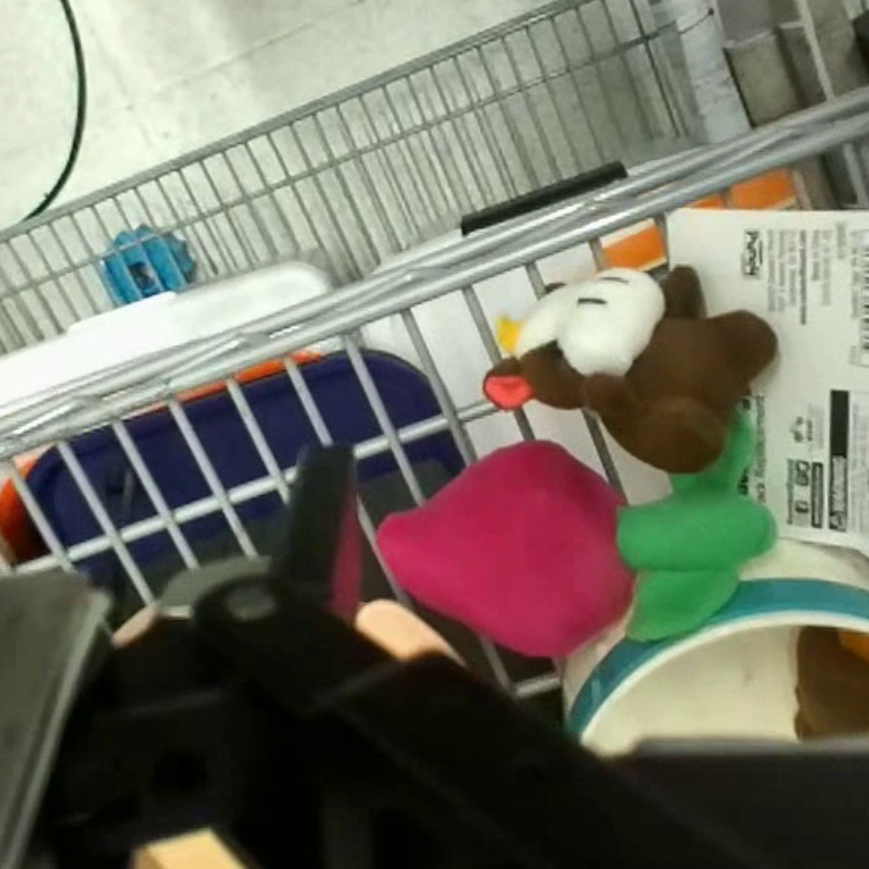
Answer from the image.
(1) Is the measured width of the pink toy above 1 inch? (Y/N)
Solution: Y
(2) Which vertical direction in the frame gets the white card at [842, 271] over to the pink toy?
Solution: Down
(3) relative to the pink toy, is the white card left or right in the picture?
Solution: Right
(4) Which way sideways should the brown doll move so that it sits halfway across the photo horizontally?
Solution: Left
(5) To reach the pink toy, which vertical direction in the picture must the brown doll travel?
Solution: Down
